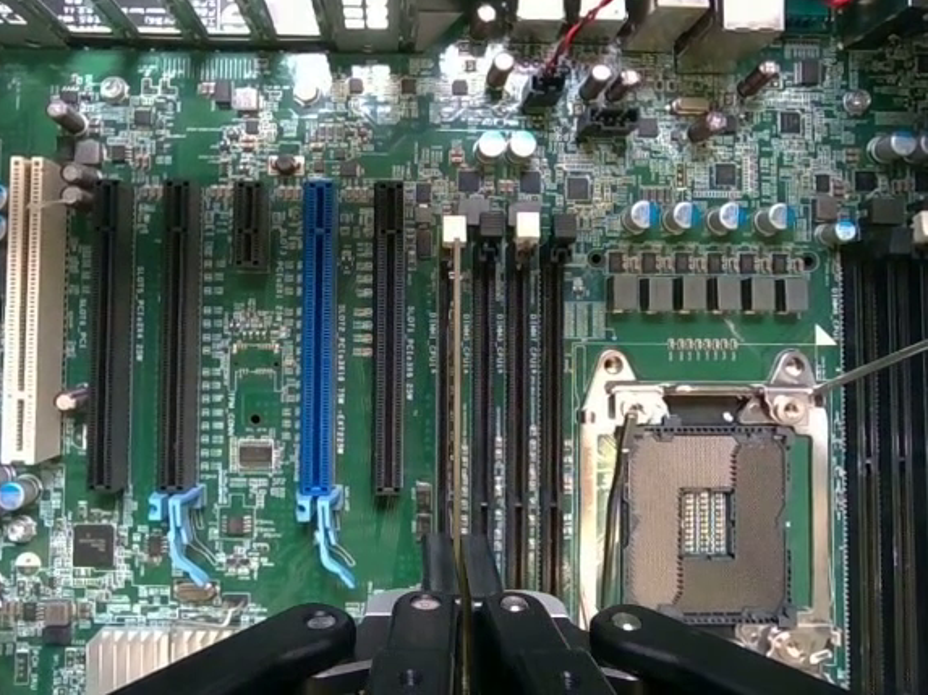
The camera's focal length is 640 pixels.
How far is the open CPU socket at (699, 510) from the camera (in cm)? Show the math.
Real size ≈ 7.6 cm
Endpoints: (583, 510), (828, 510)
Apparent size = 828 - 583 = 245 px
Distance from the camera = focal length × real size / apparent size = 640 × 7.6 / 245 = 19.9 cm
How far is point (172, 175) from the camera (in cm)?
19.3
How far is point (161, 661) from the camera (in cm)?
18.1
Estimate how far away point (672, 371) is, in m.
0.194
